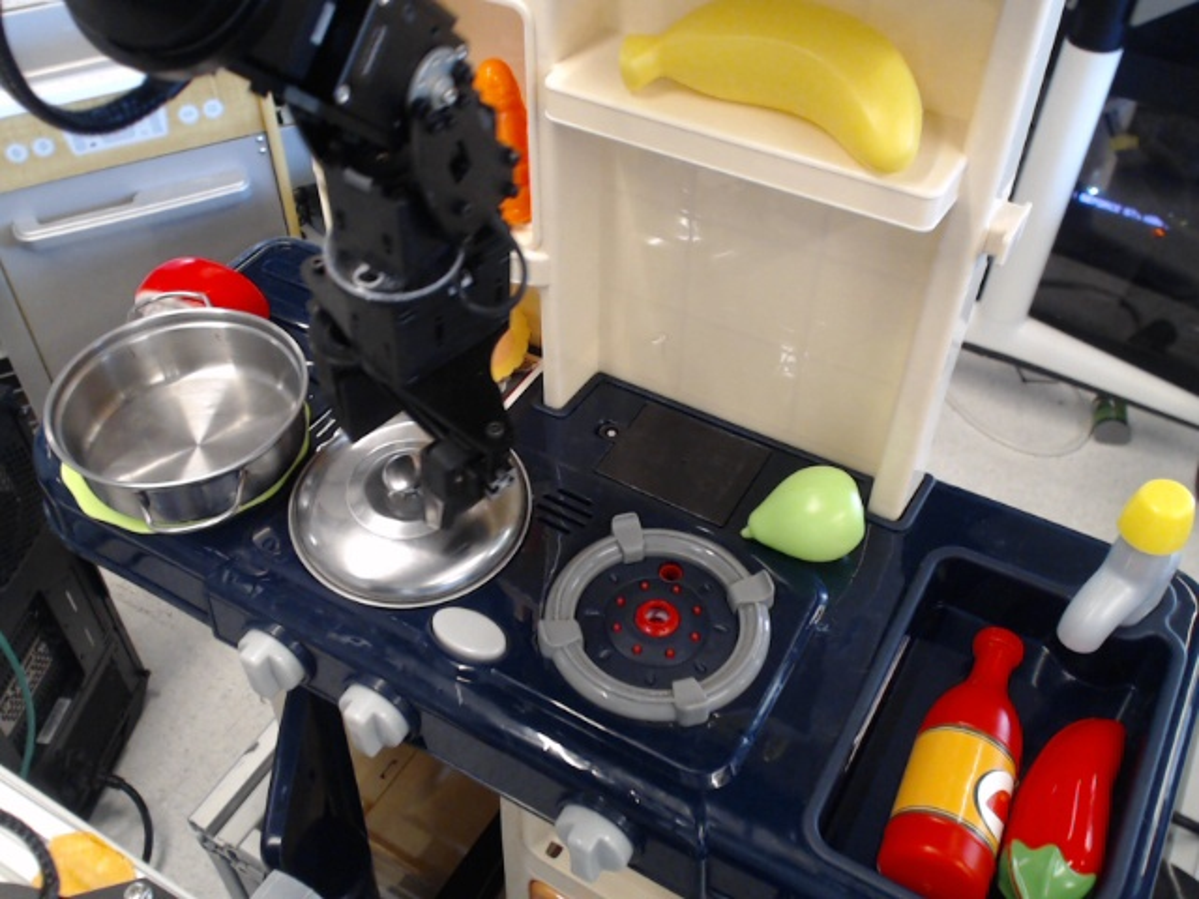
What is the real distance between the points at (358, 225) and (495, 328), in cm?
7.1
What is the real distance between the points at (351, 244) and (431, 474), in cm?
8.4
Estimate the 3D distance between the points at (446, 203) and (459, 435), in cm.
8.7
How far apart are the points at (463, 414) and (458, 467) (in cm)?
1.9
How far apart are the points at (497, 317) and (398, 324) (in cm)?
4.4
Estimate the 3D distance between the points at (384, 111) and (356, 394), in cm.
16.6
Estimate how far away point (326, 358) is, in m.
0.387
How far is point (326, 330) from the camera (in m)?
0.389
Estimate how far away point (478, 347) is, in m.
0.371
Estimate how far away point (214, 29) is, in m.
0.202
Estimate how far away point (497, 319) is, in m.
0.371
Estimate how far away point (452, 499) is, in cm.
37.6
